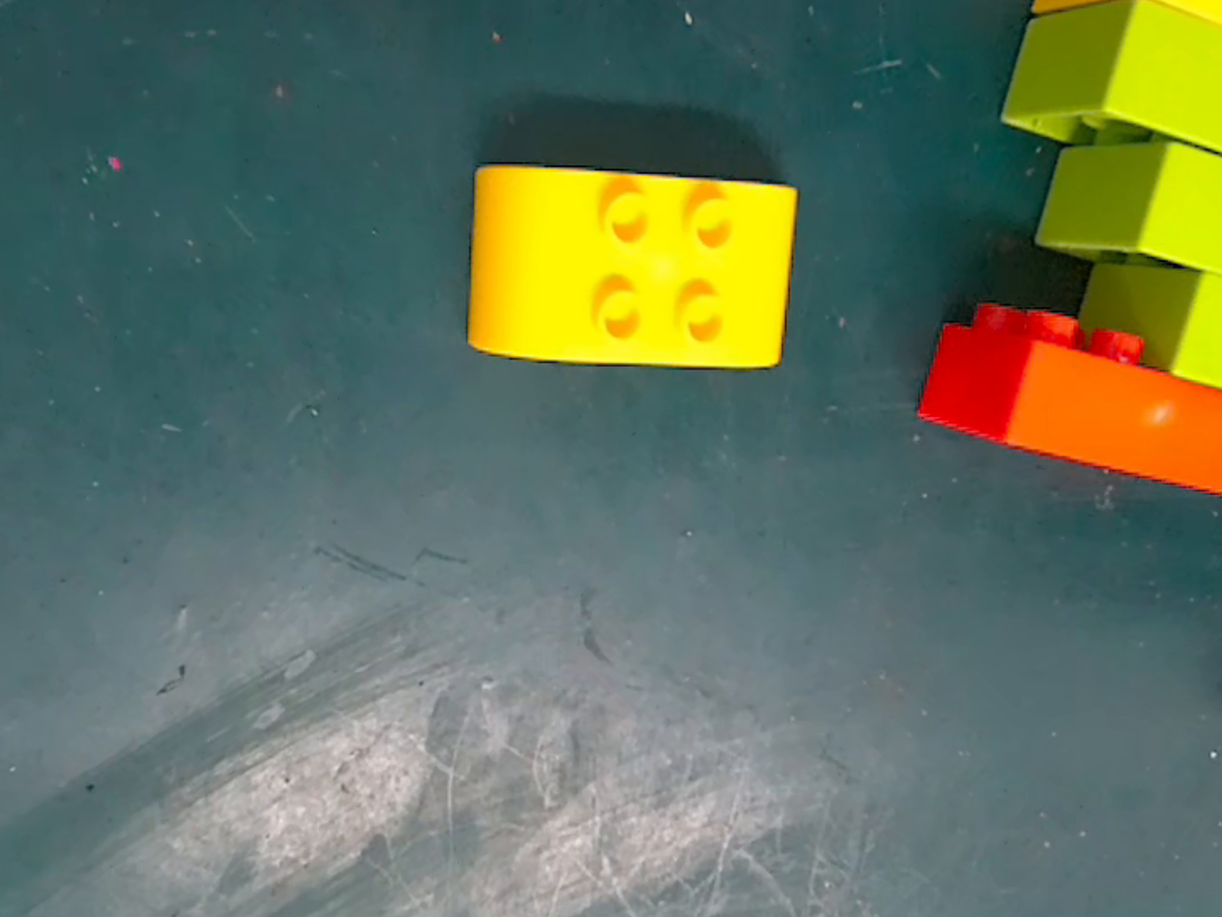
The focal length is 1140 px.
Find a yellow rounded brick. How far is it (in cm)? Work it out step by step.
Position in the image: (630, 272)
Edge pixels: (473, 258), (788, 279)
Apparent size = √((788 - 473)² + (279 - 258)²) = 316 px
Real size ≈ 5.9 cm
Distance = focal length × real size / apparent size = 1140 × 5.9 / 316 = 21.3 cm
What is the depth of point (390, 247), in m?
0.215
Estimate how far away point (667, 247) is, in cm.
20.6
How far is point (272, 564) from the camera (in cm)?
22.4
